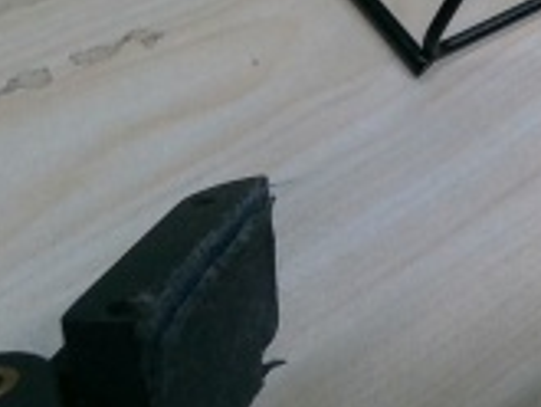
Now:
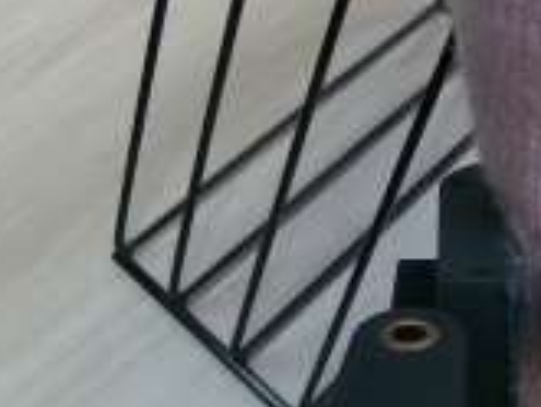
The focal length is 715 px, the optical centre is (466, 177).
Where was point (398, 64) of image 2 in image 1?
out of view
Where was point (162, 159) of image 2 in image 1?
out of view
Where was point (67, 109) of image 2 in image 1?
out of view
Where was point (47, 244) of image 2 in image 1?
out of view
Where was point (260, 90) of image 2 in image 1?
out of view
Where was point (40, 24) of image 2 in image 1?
out of view
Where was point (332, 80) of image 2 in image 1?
out of view
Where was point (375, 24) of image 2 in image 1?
out of view
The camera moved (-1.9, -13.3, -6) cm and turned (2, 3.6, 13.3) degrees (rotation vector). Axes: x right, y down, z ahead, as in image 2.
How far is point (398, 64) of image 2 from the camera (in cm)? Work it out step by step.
Same point in image 1: out of view, so can't triangulate
Estimated depth ≈ 33.4 cm
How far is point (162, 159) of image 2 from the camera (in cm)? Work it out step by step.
Same point in image 1: out of view, so can't triangulate
Estimated depth ≈ 29.3 cm
